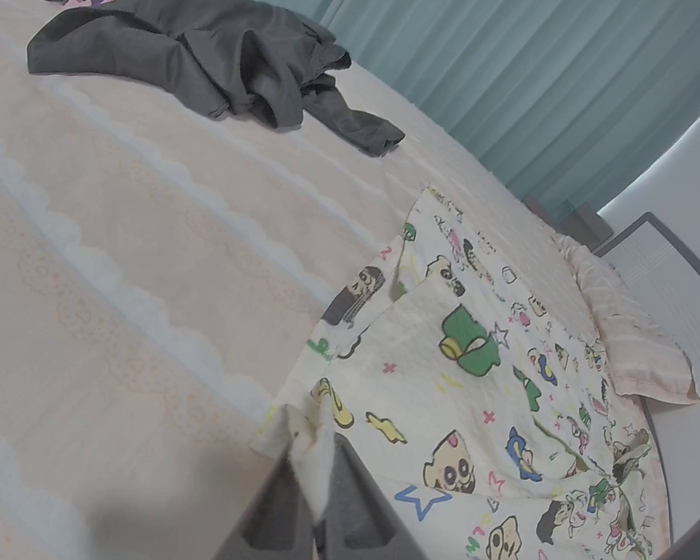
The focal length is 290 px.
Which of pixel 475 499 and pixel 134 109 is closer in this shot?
pixel 475 499

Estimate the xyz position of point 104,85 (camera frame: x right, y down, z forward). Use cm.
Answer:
(-19.3, -16.1, 15.7)

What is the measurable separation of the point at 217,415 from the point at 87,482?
5.0 cm

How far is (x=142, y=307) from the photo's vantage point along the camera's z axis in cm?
9.8

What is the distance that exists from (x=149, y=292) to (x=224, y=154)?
12.7 centimetres

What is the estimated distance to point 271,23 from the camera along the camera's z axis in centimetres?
27.4

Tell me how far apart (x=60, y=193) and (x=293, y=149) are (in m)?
0.191

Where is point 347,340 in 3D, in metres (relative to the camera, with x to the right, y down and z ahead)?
(-0.001, 0.030, 0.143)

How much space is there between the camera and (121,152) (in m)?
0.134

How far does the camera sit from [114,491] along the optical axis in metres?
0.058

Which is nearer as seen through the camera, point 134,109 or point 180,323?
point 180,323

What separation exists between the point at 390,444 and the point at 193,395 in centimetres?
8.4

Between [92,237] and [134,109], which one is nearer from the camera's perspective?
[92,237]

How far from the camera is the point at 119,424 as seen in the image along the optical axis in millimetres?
71

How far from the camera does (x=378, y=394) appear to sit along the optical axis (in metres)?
0.128

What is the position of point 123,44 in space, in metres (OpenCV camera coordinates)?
(-0.177, -0.194, 0.152)

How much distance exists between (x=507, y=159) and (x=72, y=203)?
1691mm

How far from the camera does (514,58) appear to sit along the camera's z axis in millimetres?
1060

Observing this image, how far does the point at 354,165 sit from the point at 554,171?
1.577m

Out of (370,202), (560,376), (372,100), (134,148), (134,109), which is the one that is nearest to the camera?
(134,148)

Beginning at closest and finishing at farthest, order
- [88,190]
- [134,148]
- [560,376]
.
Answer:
[88,190] → [134,148] → [560,376]

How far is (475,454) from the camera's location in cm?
14.2

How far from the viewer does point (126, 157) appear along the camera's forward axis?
0.440ft
